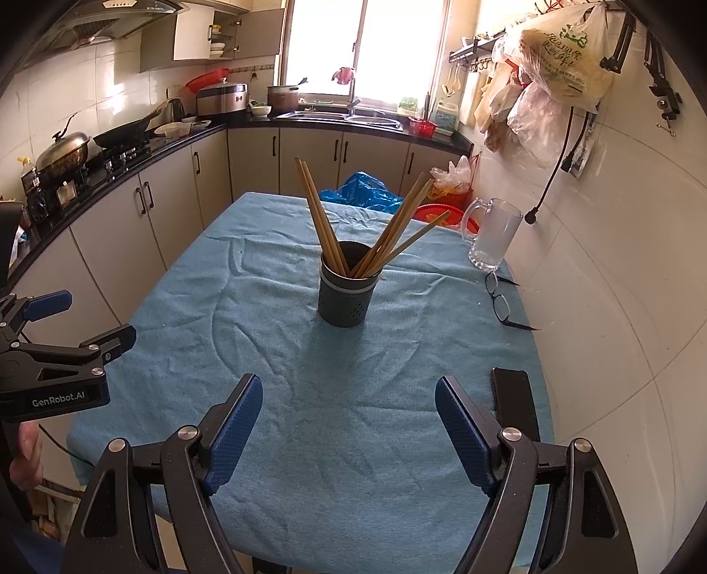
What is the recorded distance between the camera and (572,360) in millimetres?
426

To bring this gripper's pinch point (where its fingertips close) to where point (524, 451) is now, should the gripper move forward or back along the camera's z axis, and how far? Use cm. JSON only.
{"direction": "back", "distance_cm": 6.7}

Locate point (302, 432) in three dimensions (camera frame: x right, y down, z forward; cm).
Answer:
(-5.3, 14.6, 28.3)

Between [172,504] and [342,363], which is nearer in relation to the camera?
[172,504]

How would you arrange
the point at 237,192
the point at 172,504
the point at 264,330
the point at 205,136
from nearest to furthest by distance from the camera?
the point at 172,504, the point at 264,330, the point at 205,136, the point at 237,192

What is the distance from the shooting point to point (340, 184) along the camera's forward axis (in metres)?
1.491

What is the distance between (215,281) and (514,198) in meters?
0.927

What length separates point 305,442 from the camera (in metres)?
0.275

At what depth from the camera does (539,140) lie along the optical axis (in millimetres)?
489

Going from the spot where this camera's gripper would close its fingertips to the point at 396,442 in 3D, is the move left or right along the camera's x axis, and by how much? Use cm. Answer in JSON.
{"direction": "right", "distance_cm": 5.5}

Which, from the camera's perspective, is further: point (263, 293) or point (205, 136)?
point (205, 136)

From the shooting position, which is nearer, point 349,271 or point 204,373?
point 204,373

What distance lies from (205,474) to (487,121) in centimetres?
119.4

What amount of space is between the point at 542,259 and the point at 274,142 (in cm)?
145.5

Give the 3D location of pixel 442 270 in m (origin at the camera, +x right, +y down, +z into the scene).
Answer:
(0.190, -0.070, 0.520)

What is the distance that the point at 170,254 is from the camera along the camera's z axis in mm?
1141

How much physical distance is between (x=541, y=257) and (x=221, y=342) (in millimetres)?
769

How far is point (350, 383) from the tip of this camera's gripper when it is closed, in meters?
0.216

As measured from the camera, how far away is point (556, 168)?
1.624 ft

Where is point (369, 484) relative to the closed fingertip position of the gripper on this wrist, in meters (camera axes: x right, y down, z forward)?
(0.021, 0.159, 0.120)

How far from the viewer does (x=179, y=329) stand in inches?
13.69

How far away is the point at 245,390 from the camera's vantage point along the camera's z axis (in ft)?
0.333

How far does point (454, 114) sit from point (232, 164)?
147.8 cm

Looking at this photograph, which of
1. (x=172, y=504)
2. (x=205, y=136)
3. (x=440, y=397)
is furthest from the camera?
(x=205, y=136)

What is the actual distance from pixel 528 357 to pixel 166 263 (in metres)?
1.451

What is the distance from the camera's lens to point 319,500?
22.8cm

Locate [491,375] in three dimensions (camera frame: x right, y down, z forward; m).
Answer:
(0.218, 0.107, 0.365)
